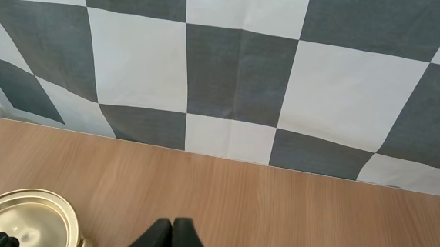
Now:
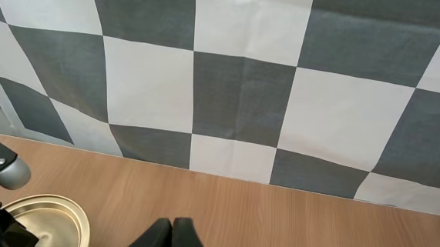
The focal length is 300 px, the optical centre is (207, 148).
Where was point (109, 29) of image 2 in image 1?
[94, 0]
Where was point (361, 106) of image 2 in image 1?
[369, 83]
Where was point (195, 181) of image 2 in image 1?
[191, 163]
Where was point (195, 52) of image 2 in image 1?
[188, 25]
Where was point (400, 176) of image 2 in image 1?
[406, 157]
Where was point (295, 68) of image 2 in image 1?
[297, 41]
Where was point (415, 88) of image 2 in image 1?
[429, 63]
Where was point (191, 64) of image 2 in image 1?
[184, 37]
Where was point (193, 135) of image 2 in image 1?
[188, 114]
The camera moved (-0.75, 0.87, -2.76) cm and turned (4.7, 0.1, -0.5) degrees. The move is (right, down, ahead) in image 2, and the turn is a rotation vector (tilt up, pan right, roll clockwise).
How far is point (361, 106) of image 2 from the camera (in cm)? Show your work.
In image 1: (369, 83)
Lens distortion: small
With the camera's turn undone = (369, 83) rotated by (-4.7, -0.1, 0.5) degrees = (367, 110)
Disparity in x = 367 - 361 = 6 px, too small to triangulate
Estimated depth ~ 42.4 cm
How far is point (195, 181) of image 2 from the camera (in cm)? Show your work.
In image 1: (191, 163)
Lens distortion: small
With the camera's turn undone = (191, 163) rotated by (-4.7, -0.1, 0.5) degrees = (190, 188)
Disparity in y = 188 - 181 = 7 px, too small to triangulate
Estimated depth ~ 55.7 cm
